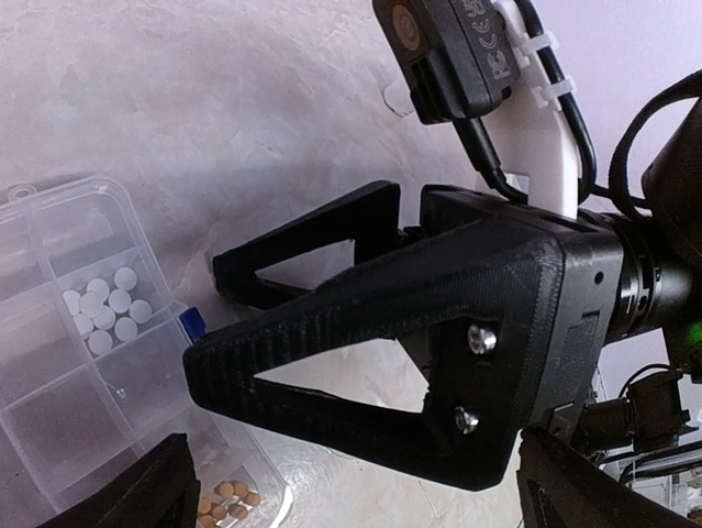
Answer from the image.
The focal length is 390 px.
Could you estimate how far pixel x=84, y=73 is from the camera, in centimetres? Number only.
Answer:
12.5
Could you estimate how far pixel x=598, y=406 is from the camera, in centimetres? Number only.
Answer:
37.6
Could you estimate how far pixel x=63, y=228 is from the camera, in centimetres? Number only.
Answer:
10.7
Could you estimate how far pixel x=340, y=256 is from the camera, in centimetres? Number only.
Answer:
20.1
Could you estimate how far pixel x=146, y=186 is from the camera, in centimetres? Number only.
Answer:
13.6
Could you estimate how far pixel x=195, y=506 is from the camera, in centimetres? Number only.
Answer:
9.0
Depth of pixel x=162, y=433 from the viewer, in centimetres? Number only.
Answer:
11.1
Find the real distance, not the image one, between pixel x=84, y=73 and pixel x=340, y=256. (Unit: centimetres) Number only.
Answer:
15.4
